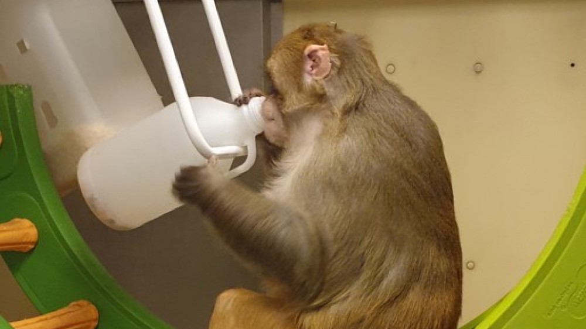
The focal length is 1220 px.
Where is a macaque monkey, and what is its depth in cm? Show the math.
Position in the image: (337, 199)
Edge pixels: (313, 24), (355, 328)
Size in the image = √((355 - 313)² + (328 - 24)²) = 307 px
True size ≈ 37.4 cm
Distance from the camera = focal length · true size / size in the image = 1220 · 37.4 / 307 = 148.6 cm
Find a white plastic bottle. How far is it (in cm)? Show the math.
Position in the image: (158, 158)
Edge pixels: (86, 201), (262, 100)
Size in the image = √((262 - 86)² + (201 - 100)²) = 203 px
True size ≈ 26.0 cm
Distance from the camera = focal length · true size / size in the image = 1220 · 26.0 / 203 = 156.3 cm
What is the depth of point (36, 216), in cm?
168.8
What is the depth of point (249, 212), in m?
1.449
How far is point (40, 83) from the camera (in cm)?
165.2
